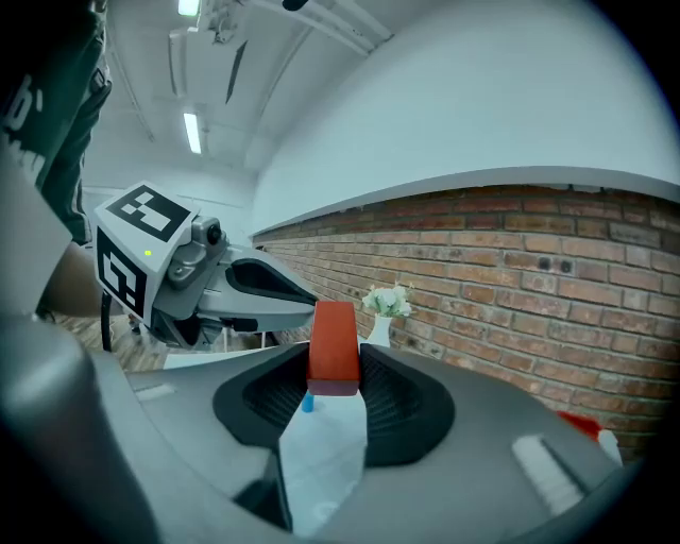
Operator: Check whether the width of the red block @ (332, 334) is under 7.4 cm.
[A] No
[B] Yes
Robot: B
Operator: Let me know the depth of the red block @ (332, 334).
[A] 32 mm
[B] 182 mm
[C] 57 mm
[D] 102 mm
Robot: D
